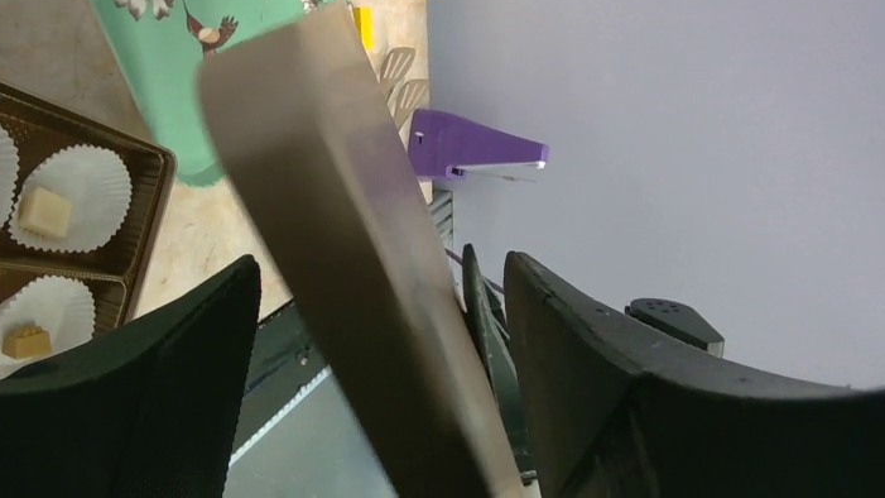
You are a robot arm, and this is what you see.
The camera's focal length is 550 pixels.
### Spatially speaking, is the green tray located at (152, 20) on the right-hand side of the gripper? True or false?
False

### Moving 20 inches along the pointing direction, do the gripper's fingertips overshoot the green tray located at (152, 20)? True or false?
True

